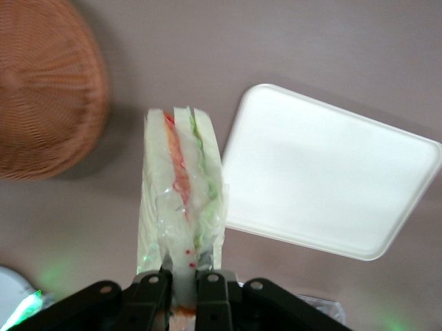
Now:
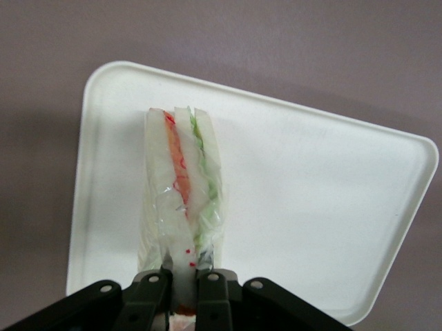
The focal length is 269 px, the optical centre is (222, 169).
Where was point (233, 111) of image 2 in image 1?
[318, 115]
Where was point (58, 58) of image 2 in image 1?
[232, 80]
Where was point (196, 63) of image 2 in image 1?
[302, 87]
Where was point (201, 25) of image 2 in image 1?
[309, 67]
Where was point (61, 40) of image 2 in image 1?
[236, 71]
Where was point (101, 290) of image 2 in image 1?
on the gripper
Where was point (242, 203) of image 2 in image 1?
[313, 170]
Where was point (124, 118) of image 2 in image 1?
[259, 114]
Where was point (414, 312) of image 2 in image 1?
[416, 262]
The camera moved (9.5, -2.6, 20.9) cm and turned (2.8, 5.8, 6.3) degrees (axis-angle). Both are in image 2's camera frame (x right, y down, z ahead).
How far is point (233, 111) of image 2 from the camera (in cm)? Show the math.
Same point in image 1: (318, 115)
Lens distortion: small
Without the rotation = (318, 115) rotated by (-2.8, -5.8, -6.3) degrees = (282, 122)
Disparity in x = 282 - 233 = 49 px
Pixels from centre = 282 - 222 = 60 px
Depth = (focal length * move right - pixels from centre * move ahead) / disparity = (269 * 9.5 - 60 * 20.9) / 49 = (2555.5 - 1254) / 49 = 1301.5 / 49 = 26.6 cm
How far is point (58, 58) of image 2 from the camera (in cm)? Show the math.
Same point in image 1: (232, 80)
Lens distortion: small
Without the rotation = (232, 80) rotated by (-2.8, -5.8, -6.3) degrees = (196, 95)
Disparity in x = 196 - 58 = 138 px
Pixels from centre = 196 - 222 = -26 px
Depth = (focal length * move right - pixels from centre * move ahead) / disparity = (269 * 9.5 - (-26) * 20.9) / 138 = (2555.5 - (-543.4)) / 138 = 3098.9 / 138 = 22.5 cm
